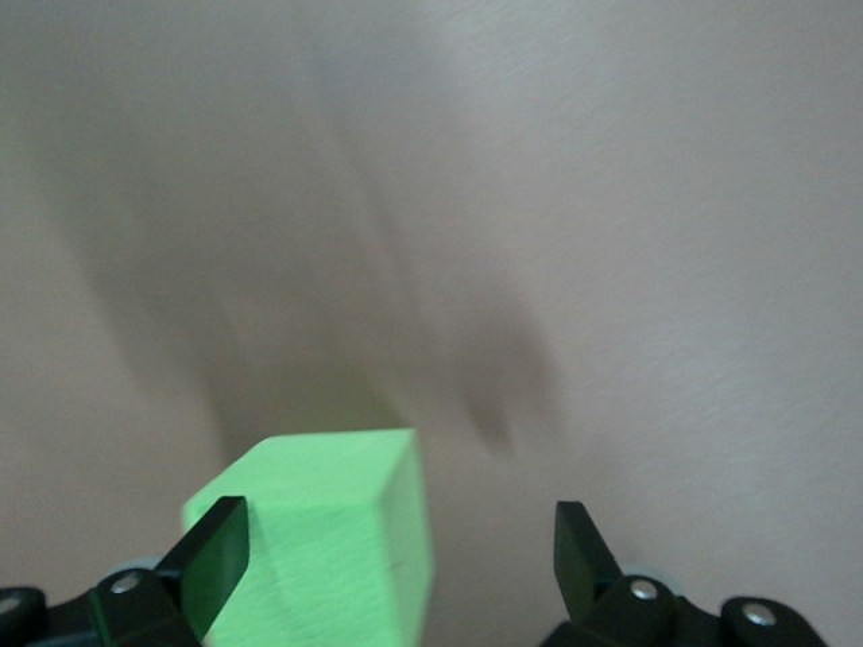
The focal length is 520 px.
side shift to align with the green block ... left: 17 mm
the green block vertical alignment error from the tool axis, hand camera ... down: 6 mm
